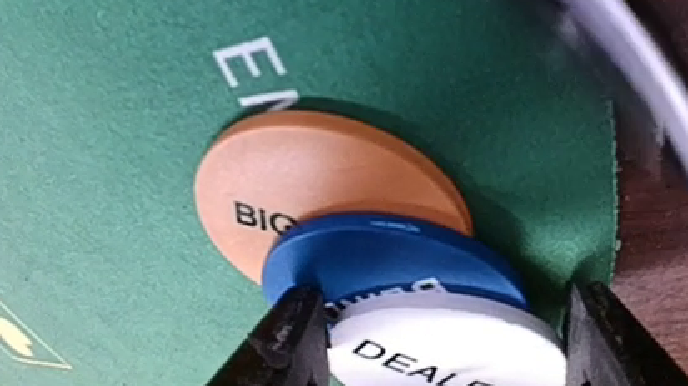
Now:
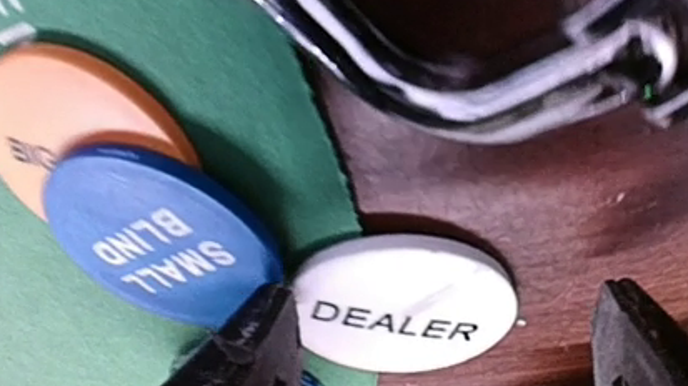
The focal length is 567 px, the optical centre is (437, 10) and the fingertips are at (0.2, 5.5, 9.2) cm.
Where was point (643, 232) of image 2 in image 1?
out of view
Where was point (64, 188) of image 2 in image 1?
[297, 255]
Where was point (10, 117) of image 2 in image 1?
[244, 181]
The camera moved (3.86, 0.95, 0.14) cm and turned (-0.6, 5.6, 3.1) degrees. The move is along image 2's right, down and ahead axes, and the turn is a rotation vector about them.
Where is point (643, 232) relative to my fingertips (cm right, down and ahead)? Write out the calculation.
Match in image 1: out of view, so can't triangulate
Depth ≈ 9.7 cm
Right of the camera ≈ 3.9 cm
Down from the camera ≈ 4.2 cm
Offset = (right, down, depth) - fingertips = (3.9, 4.2, 9.7) - (0.2, 5.5, 9.2) = (3.7, -1.3, 0.5) cm
Would the fingertips close on that exact spot? maybe
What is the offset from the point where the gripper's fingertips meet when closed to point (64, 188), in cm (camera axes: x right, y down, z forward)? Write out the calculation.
Match in image 1: (297, 255)
Lens distortion: too large to triangulate
Depth ≈ 8.3 cm
Right of the camera ≈ -6.7 cm
Down from the camera ≈ 3.2 cm
Offset = (right, down, depth) - fingertips = (-6.7, 3.2, 8.3) - (0.2, 5.5, 9.2) = (-6.9, -2.3, -0.9) cm
Would the fingertips close on that exact spot? no
